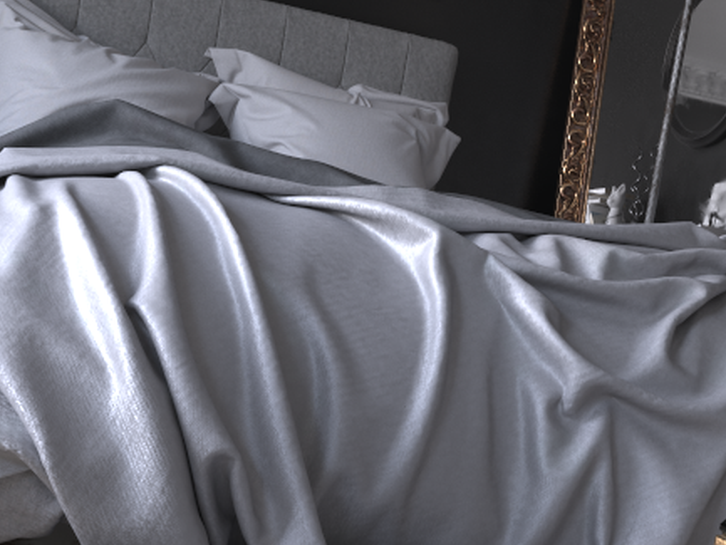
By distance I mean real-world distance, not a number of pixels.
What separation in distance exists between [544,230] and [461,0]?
8.63ft

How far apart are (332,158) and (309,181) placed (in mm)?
1480

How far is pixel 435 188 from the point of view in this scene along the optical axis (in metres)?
5.73

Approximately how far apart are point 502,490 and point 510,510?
41mm

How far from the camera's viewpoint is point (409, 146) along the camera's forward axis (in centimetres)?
496

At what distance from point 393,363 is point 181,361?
431 mm

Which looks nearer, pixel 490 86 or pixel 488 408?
pixel 488 408

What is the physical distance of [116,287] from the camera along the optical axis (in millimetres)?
2588

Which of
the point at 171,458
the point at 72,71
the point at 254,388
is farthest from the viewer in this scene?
the point at 72,71

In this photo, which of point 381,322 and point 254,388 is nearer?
point 254,388

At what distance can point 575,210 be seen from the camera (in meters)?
5.76

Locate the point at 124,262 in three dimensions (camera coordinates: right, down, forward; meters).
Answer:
(-0.41, -0.02, 2.64)

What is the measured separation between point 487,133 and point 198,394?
3.49 metres

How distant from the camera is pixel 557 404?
2.82 metres

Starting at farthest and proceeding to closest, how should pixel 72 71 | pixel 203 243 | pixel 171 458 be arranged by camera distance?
pixel 72 71, pixel 203 243, pixel 171 458

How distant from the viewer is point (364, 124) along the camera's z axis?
192 inches

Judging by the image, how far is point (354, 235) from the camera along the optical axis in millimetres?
2933

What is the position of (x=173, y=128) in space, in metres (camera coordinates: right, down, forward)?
(-0.40, -0.30, 3.25)

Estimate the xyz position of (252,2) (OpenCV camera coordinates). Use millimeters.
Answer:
(-374, -929, 5273)

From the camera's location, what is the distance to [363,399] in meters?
2.66

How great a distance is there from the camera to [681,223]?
3.48 meters

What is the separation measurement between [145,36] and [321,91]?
1.99 ft
